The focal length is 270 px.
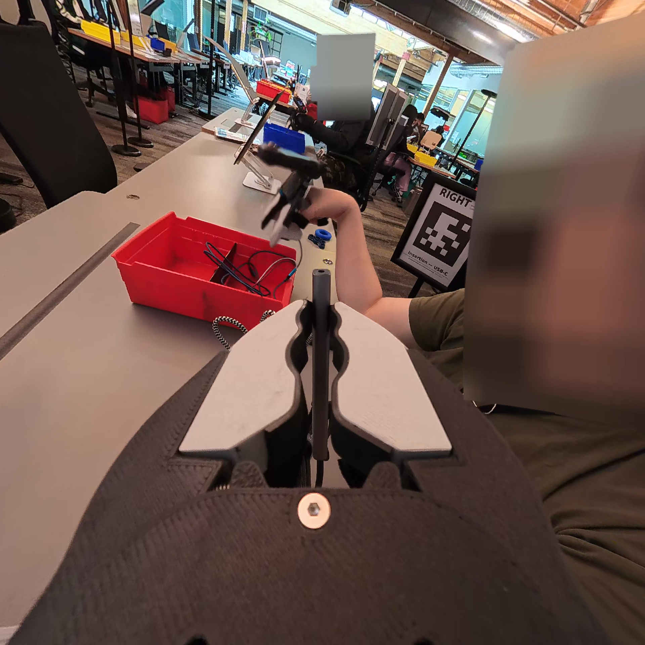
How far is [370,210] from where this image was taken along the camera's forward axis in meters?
3.901

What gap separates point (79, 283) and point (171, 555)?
63.1 centimetres

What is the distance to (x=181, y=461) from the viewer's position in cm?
6.2

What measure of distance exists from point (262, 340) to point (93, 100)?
5.507 m

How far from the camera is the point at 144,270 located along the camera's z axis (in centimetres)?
44.3

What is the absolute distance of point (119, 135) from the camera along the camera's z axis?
3.074 metres

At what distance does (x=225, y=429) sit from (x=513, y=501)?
2.57 inches

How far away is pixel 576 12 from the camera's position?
4.214m

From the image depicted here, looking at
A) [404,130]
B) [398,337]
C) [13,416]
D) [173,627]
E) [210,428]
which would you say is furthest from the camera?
[404,130]

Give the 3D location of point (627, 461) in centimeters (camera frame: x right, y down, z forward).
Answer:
(31.5, 14.3, 28.0)

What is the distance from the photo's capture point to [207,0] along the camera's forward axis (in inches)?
189.28

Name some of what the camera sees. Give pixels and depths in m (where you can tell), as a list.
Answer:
- red bin [167, 275]: 0.449 m
- framed sign [439, 233]: 0.860 m
- black-and-white braided cable [217, 329]
- slim dark grey hub [320, 366]: 0.142 m
- stand [260, 181]: 1.286 m

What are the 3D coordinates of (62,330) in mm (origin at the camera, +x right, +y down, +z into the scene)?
(-407, 12, 424)

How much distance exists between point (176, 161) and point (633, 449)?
1568 millimetres

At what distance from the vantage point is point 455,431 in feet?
0.222

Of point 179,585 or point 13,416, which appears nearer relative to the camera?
point 179,585

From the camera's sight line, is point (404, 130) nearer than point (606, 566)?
No

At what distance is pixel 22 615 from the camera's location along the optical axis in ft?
0.745
